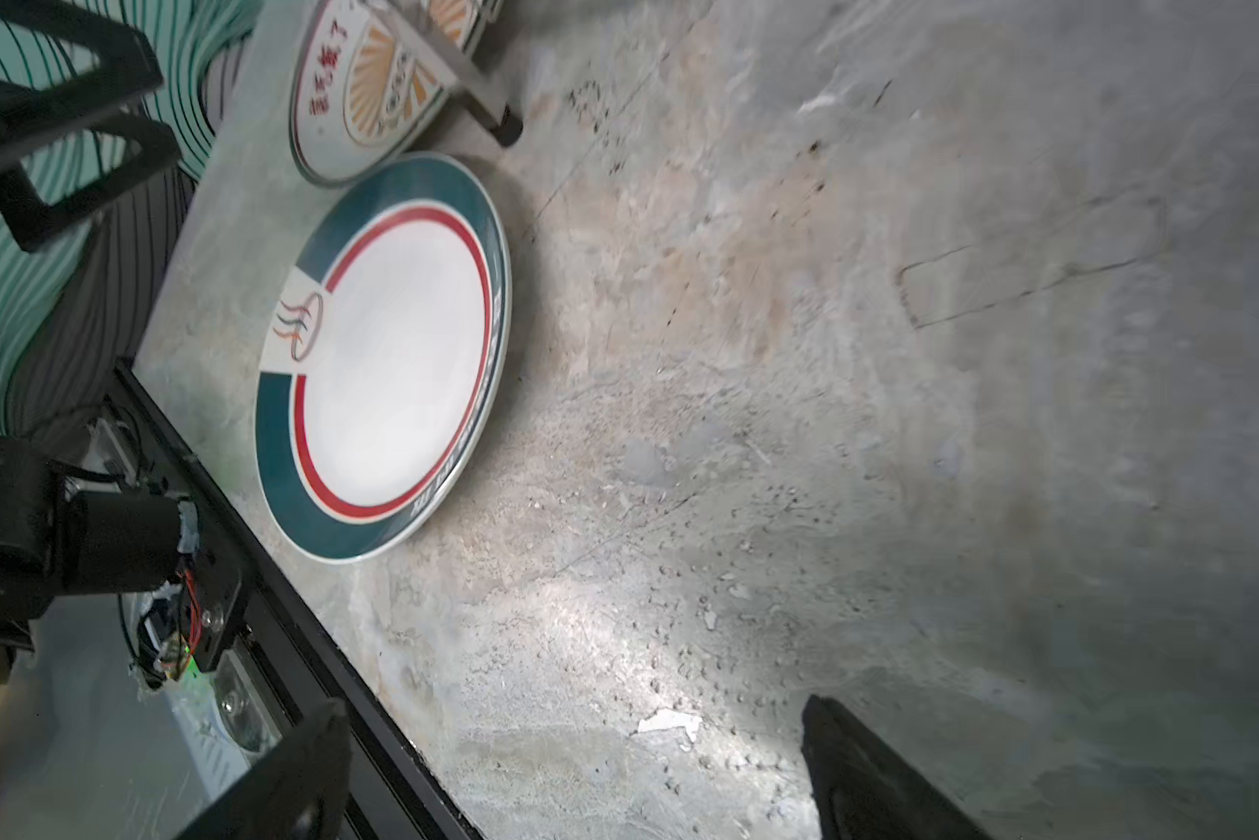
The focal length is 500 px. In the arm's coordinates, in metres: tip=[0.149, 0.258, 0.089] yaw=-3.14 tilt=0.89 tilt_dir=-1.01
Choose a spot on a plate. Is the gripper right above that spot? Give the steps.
Plate: at (386, 336)
Where the gripper would land: (709, 665)
Gap right in the picture: about -0.178 m
Gap up in the picture: about 0.153 m
Picture right, in the arm's axes = (cos(yaw), sin(yaw)) = (cos(-3.14), sin(-3.14)) = (-1.000, -0.002)
Picture up, in the arm's axes = (-sin(yaw), cos(yaw)) = (0.002, -1.000)
Move = gap right * picture right + gap up * picture up = -0.178 * (-1.000, -0.002) + 0.153 * (0.002, -1.000) = (0.178, -0.153) m
Target = tip + move = (0.149, 0.258) + (0.178, -0.153) = (0.327, 0.105) m
Length of the move = sqrt(0.178^2 + (-0.153)^2) = 0.235 m
Lined up (within 0.02 m)? 0.235 >= 0.02, so no
